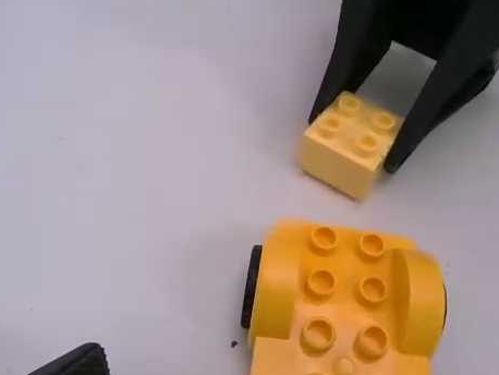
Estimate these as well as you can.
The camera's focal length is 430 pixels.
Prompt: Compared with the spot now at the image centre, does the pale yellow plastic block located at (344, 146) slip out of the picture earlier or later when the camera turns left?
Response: earlier

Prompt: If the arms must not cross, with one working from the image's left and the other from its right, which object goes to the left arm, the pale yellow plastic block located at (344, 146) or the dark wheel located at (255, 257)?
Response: the dark wheel

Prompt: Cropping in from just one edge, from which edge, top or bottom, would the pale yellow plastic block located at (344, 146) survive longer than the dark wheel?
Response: bottom

